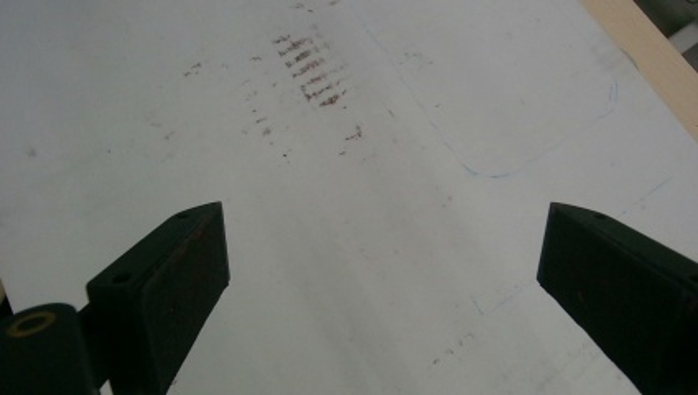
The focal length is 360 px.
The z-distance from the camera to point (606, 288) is 7.5 centimeters.
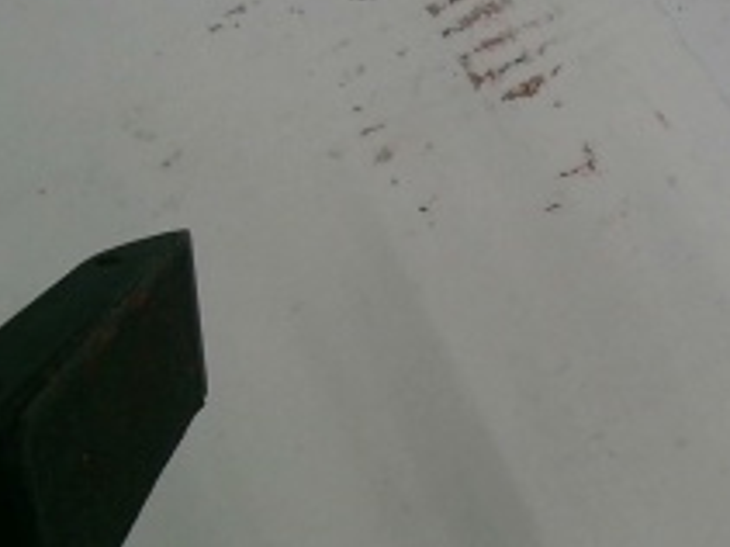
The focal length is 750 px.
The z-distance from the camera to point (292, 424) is 22.1 centimeters.
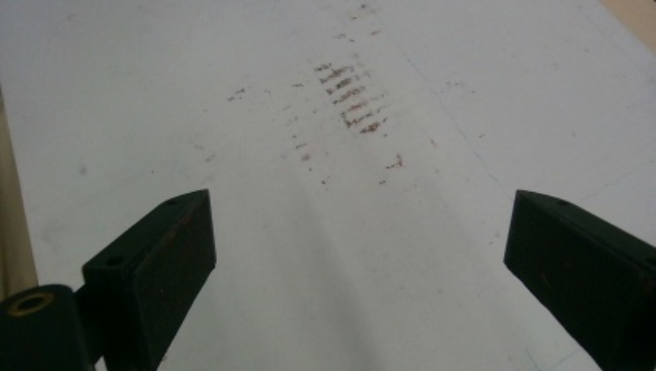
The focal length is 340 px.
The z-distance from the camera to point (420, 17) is 29.7 centimeters.
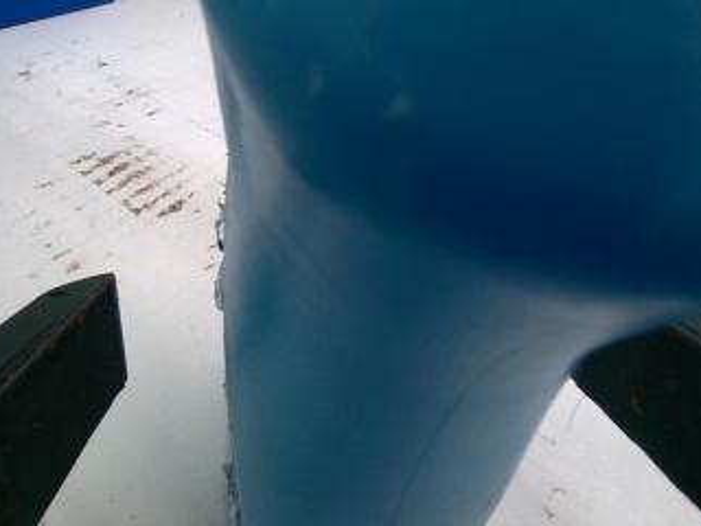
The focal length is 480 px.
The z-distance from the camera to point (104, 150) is 25.1 centimeters.
